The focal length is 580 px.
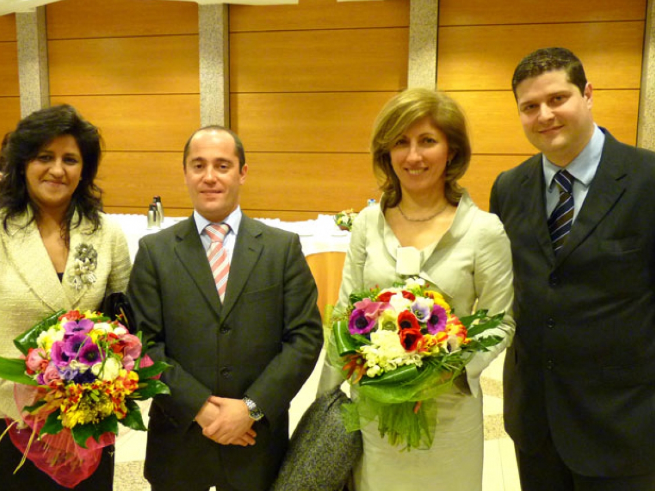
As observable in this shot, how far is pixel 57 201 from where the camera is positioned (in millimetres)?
1872

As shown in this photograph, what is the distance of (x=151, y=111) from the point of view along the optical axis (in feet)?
26.9

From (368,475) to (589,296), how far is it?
2.86 ft

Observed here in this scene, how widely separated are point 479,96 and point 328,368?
20.1ft

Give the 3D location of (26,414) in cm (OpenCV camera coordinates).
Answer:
(-85, 48, 161)

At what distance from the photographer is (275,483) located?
1849 mm

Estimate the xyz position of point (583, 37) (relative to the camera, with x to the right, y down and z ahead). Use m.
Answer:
(3.01, -2.44, 6.84)

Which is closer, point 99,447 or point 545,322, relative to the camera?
point 99,447

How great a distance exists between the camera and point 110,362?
150 centimetres

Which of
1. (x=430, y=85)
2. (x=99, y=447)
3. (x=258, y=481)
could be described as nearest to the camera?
(x=99, y=447)

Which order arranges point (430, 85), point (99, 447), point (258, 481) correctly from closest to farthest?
point (99, 447) < point (258, 481) < point (430, 85)

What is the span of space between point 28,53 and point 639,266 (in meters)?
8.79

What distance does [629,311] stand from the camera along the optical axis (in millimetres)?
1783

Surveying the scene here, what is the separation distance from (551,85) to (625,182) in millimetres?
378

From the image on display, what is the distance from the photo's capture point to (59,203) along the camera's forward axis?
6.30 feet

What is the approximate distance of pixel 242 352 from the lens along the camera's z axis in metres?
1.83

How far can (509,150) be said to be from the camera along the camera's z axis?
24.0 feet

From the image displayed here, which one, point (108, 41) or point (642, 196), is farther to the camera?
point (108, 41)

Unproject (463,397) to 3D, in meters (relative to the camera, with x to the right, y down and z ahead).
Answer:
(0.41, 0.46, 1.74)

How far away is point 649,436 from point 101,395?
5.33ft

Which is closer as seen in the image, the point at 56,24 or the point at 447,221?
the point at 447,221

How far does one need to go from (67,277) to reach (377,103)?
247 inches

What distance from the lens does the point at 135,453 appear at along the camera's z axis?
331 cm
